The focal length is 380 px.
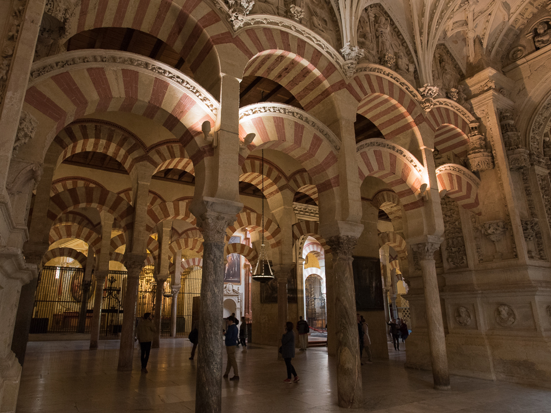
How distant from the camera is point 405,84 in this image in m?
6.53

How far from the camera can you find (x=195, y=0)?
4398 mm

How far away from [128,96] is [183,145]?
2.78ft

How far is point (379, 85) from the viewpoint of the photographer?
243 inches

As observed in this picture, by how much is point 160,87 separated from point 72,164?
6.14 m

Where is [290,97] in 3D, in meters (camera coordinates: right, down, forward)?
(0.28, -2.17, 7.49)

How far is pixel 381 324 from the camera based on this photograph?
9014 millimetres

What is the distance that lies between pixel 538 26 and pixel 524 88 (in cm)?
130

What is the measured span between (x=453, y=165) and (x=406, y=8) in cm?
303

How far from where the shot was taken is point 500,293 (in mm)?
6767

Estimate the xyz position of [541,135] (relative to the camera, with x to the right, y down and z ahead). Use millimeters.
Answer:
(5366, -1447, 7879)

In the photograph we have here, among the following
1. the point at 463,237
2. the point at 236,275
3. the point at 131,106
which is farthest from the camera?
the point at 236,275

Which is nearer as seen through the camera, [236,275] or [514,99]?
[514,99]

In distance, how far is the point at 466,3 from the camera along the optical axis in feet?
25.0

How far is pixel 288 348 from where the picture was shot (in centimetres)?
573

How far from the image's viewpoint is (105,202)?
27.9 ft

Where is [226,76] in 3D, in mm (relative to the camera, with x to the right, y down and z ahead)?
(-584, -1532, 4394)

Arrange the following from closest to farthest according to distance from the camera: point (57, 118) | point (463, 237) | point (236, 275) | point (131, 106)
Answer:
point (57, 118), point (131, 106), point (463, 237), point (236, 275)

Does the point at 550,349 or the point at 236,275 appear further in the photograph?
the point at 236,275

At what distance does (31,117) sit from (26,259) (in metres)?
3.66

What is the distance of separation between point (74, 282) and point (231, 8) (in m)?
15.5

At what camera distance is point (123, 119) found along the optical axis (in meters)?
7.15

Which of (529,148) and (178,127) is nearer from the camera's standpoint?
(178,127)
